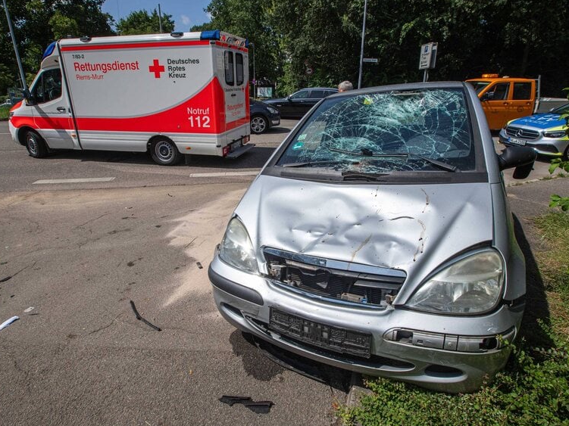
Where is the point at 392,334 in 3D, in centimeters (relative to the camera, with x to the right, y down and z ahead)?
(51, 58, 162)

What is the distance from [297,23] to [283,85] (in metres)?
7.16

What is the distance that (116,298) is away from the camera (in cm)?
308

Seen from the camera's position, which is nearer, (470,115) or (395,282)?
(395,282)

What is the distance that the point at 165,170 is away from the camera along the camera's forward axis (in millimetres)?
7838

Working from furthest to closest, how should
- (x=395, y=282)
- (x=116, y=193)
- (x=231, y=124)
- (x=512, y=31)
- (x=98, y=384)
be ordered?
(x=512, y=31) → (x=231, y=124) → (x=116, y=193) → (x=98, y=384) → (x=395, y=282)

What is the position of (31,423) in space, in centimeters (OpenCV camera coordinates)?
(-144, 120, 191)

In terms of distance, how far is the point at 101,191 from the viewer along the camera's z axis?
6.42m

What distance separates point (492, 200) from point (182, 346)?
2248 millimetres

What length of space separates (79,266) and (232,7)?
38.0 meters

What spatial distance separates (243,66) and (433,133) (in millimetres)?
6993

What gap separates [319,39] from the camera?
72.8 feet

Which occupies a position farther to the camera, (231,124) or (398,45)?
(398,45)

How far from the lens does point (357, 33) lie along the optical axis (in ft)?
67.5

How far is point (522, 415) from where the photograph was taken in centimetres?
166

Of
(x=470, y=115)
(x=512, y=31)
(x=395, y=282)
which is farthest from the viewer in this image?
(x=512, y=31)

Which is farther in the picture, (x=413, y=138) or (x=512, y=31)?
(x=512, y=31)

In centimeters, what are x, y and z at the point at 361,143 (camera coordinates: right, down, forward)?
(61, -56, 271)

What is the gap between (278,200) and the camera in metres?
2.17

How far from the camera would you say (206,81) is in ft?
23.2

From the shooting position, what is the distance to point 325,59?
23396 mm

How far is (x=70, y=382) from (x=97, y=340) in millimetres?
395

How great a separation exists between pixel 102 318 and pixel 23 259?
5.88 feet
